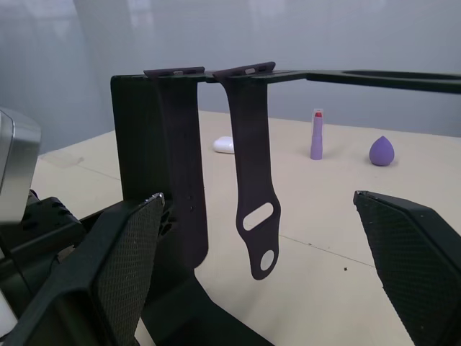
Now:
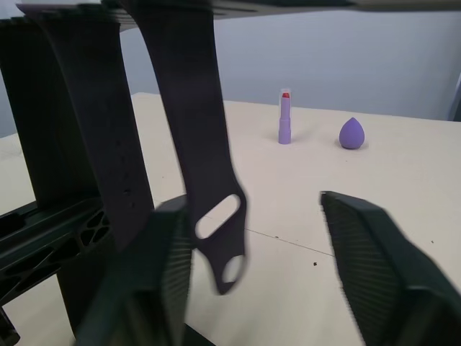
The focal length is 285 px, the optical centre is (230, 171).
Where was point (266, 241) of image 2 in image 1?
[300, 247]
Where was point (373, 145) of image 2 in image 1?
[402, 162]
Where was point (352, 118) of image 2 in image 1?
[382, 136]
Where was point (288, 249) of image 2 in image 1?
[319, 255]
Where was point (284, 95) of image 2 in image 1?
[316, 114]
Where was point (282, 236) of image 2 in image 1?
[314, 244]
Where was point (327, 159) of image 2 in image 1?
[357, 175]
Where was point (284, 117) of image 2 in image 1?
[316, 135]
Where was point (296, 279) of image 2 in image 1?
[327, 282]
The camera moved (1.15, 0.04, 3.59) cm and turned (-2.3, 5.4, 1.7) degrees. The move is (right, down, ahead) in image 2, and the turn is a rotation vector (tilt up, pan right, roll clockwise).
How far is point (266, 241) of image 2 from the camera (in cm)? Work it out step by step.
Same point in image 1: (300, 247)
Lens distortion: small
With the camera's turn undone = (300, 247) rotated by (2.3, -5.4, -1.7) degrees = (274, 232)
Shift in y = 232 - 241 = -9 px, too small to triangulate
Depth ~ 24.9 cm
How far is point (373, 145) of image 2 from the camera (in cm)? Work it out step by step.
Same point in image 1: (402, 162)
Lens distortion: small
With the camera's turn undone = (402, 162) rotated by (2.3, -5.4, -1.7) degrees = (367, 147)
Shift in x = 367 - 373 = -6 px, too small to triangulate
Depth ~ 41.3 cm
